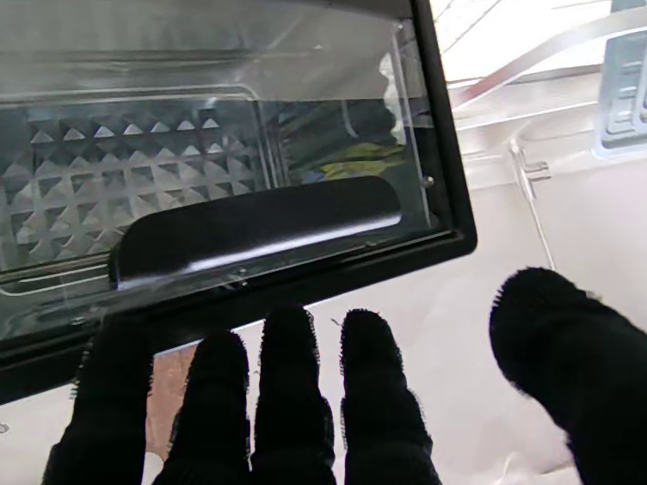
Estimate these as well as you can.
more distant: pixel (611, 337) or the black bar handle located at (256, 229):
The black bar handle located at (256, 229)
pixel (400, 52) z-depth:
0.259 meters
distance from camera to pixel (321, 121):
0.235 meters
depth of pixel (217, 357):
0.121 meters
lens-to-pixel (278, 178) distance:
0.224 meters
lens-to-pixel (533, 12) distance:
0.467 meters
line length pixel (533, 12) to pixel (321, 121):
0.357 meters
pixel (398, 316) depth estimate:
0.660 meters
